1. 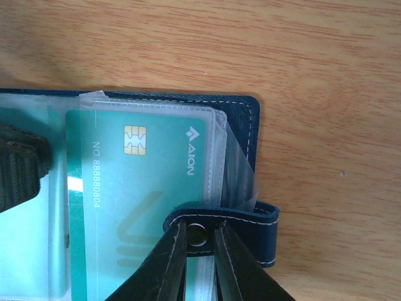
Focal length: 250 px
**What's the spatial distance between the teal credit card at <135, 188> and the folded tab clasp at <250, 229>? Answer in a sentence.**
Measured point to point, the teal credit card at <135, 188> and the folded tab clasp at <250, 229> are 4.6 cm apart.

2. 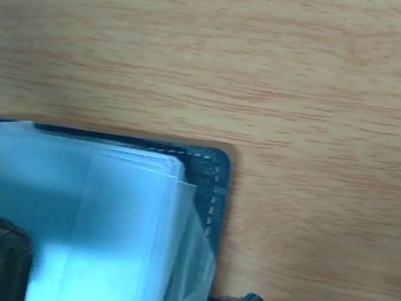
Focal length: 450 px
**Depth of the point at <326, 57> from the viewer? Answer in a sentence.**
From the viewpoint of this photo, the point at <326, 57> is 12.5 cm away.

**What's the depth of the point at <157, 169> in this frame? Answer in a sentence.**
The z-distance from the camera to the point at <157, 169> is 12.2 cm.

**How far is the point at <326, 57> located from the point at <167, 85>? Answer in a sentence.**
The direct distance between the point at <326, 57> and the point at <167, 85> works out to 4.7 cm.

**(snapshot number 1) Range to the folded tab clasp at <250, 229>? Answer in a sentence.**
The z-distance from the camera to the folded tab clasp at <250, 229> is 8.8 cm.

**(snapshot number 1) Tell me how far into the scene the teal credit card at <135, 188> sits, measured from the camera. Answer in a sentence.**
From the lens, the teal credit card at <135, 188> is about 9.5 cm away.

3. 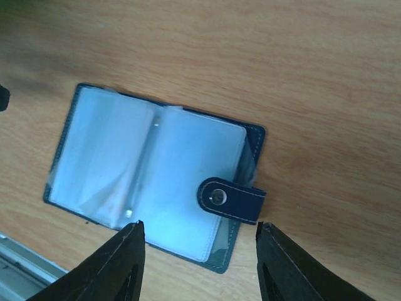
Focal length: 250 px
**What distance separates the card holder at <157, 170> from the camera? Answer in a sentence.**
The scene depth at the card holder at <157, 170> is 17.5 cm.

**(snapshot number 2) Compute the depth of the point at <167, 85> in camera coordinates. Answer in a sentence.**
The point at <167, 85> has a depth from the camera of 13.7 cm.

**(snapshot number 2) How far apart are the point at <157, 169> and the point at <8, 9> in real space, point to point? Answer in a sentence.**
The actual distance between the point at <157, 169> and the point at <8, 9> is close to 7.8 cm.

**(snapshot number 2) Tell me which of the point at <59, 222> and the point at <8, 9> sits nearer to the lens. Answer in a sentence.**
Of the point at <59, 222> and the point at <8, 9>, the lower depth value goes to the point at <59, 222>.

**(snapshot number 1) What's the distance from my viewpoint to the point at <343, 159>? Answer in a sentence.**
From where the picture was taken, the point at <343, 159> is about 9.1 cm away.

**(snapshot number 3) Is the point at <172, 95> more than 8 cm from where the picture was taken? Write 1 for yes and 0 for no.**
1

